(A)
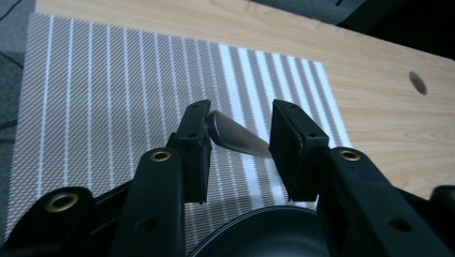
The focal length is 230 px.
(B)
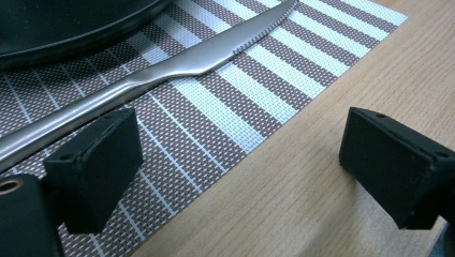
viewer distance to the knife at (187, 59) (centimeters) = 12.3
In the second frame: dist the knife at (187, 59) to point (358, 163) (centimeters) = 9.3
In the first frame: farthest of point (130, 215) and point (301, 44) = point (301, 44)
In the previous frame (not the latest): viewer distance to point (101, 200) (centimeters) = 6.5
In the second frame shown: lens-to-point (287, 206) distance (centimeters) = 8.8
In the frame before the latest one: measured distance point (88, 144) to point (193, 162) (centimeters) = 11.0
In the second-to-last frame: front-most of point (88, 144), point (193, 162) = point (193, 162)
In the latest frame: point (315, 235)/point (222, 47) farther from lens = point (222, 47)
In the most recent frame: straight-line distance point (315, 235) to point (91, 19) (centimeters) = 17.0
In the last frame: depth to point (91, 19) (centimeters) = 14.5
